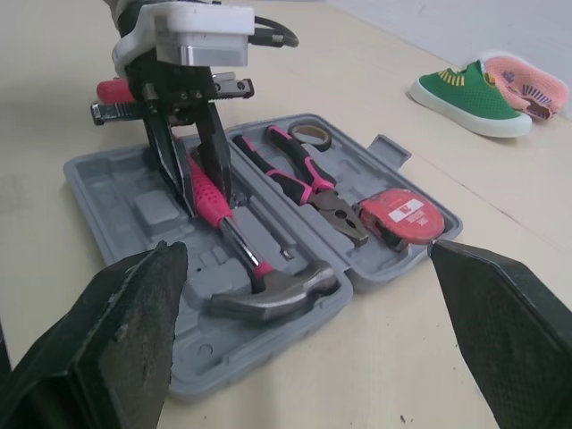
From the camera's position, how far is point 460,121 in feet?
1.552

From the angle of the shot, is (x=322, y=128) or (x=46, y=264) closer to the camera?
(x=46, y=264)

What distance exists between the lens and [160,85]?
225mm

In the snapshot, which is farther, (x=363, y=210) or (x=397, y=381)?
(x=363, y=210)

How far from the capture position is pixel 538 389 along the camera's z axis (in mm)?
59

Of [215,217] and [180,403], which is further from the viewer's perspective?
[215,217]

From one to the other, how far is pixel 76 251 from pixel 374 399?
0.632 ft

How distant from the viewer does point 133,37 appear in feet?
0.638

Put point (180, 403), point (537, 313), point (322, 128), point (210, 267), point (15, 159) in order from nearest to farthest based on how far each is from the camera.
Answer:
point (537, 313), point (180, 403), point (210, 267), point (15, 159), point (322, 128)

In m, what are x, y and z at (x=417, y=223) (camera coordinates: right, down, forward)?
(0.098, 0.005, 0.263)

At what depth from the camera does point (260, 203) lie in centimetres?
25.4

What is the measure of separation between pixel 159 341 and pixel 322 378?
0.450 feet

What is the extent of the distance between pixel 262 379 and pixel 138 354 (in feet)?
0.437

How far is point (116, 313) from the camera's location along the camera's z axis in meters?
0.060

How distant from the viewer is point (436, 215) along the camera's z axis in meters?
0.273

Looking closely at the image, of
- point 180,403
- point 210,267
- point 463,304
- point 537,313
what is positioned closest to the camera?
point 537,313

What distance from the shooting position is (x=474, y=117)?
1.527 ft

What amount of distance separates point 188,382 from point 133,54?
0.184 meters

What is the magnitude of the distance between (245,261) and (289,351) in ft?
0.190

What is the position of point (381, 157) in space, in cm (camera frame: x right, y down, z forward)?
(8.7, -5.5, 32.3)

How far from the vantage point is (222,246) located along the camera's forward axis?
22.6 cm

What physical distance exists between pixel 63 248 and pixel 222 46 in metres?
0.154

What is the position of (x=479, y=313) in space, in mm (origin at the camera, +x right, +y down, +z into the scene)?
(42, 21, 76)
